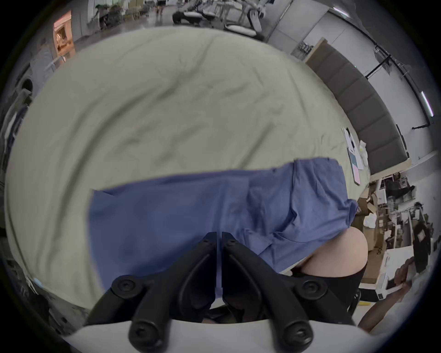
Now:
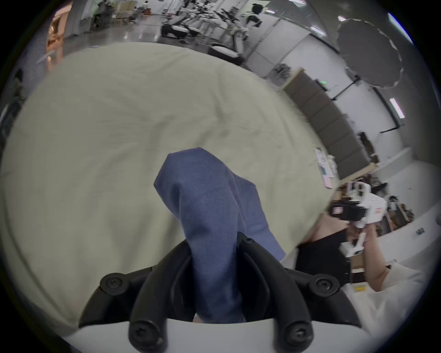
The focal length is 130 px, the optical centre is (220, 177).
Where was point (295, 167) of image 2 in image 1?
[303, 145]
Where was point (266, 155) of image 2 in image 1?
[239, 118]
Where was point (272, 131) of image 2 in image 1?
[267, 91]
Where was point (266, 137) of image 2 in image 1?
[250, 95]
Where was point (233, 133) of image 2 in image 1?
[179, 90]
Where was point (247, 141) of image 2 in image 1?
[203, 98]
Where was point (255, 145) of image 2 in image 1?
[218, 104]
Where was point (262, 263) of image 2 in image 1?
on the gripper
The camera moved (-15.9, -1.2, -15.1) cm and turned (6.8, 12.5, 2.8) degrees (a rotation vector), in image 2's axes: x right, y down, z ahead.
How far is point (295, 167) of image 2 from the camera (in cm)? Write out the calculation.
In image 1: (303, 145)
Lens distortion: too large to triangulate
Depth: about 45.0 cm
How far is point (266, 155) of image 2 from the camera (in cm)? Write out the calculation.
In image 1: (239, 118)
Lens distortion: small
Corrected for the turn = (239, 118) rotated by (-6.8, -12.5, -2.8) degrees = (208, 136)
Disparity in x = 208 - 266 = -58 px
Pixels from centre = 208 - 220 = -12 px
Depth = (focal length * move right - pixels from centre * move ahead) / disparity = (130 * (-15.9) - (-12) * (-15.1)) / (-58) = (-2067 - 181.2) / (-58) = -2248.2 / (-58) = 38.8 cm
